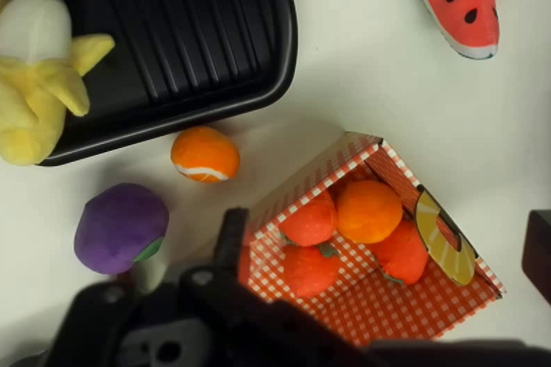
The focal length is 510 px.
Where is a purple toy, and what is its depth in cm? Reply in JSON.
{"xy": [121, 227], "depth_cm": 40.6}
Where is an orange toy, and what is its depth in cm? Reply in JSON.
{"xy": [369, 211], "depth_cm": 43.0}
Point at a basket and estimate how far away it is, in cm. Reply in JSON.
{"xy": [396, 312], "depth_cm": 46.4}
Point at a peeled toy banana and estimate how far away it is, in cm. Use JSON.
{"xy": [26, 76], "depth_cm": 35.8}
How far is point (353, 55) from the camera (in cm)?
42.8
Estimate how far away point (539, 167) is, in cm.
49.0
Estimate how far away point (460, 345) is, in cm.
9.7
